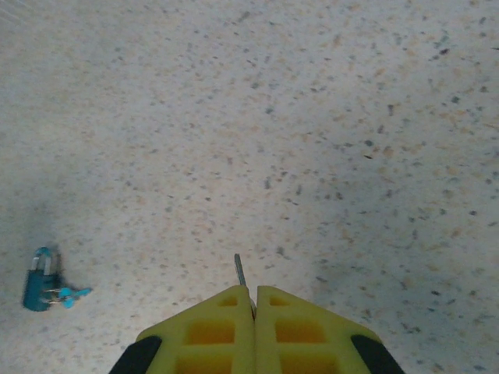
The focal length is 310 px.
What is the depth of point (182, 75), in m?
0.185
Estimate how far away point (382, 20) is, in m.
0.130
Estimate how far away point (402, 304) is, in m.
0.110
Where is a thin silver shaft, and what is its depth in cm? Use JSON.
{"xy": [238, 259], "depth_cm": 14.3}
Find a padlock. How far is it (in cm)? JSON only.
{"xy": [42, 280], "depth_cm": 20.8}
